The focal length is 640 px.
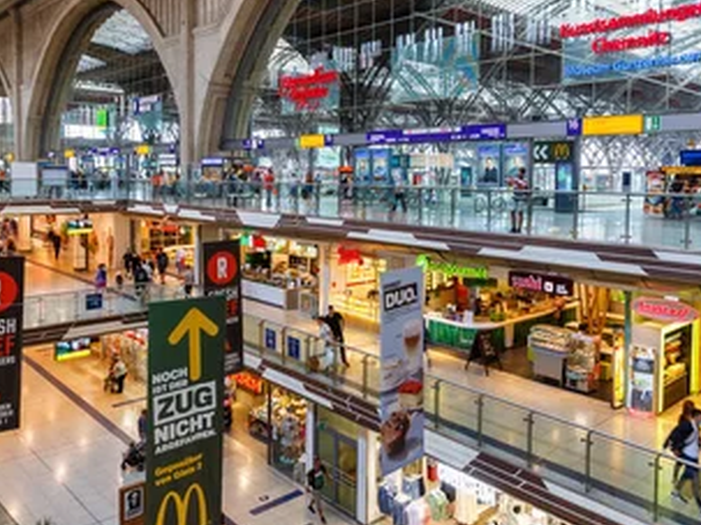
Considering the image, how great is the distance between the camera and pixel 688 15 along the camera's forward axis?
1332cm

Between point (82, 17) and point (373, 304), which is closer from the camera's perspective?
point (373, 304)

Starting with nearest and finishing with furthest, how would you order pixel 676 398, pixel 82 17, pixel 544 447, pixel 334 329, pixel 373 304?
pixel 544 447 → pixel 676 398 → pixel 334 329 → pixel 373 304 → pixel 82 17

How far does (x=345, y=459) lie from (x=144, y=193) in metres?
14.2

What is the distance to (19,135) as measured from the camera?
40472 mm

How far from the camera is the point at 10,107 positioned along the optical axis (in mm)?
42756

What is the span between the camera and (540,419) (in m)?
9.82

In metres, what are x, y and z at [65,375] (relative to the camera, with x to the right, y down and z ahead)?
(-9.41, 3.69, 22.45)

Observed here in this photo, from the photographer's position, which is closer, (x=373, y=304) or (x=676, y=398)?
(x=676, y=398)

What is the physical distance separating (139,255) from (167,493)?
69.6ft

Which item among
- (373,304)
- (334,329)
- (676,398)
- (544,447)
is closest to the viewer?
(544,447)

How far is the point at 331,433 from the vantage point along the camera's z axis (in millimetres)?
15043

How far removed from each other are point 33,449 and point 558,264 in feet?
45.8

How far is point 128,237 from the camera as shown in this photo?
27.6 meters

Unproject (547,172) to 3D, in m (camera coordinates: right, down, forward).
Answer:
(5.44, -2.50, 17.04)

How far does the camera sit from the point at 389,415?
338 inches

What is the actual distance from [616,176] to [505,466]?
17138mm

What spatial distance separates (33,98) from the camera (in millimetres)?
38780

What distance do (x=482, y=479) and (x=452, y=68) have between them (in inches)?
508

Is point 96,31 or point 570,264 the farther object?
point 96,31

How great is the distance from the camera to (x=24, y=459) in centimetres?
1659

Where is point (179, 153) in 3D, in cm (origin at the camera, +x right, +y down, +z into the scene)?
(-745, -487, 2838)

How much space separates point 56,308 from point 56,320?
0.31 m
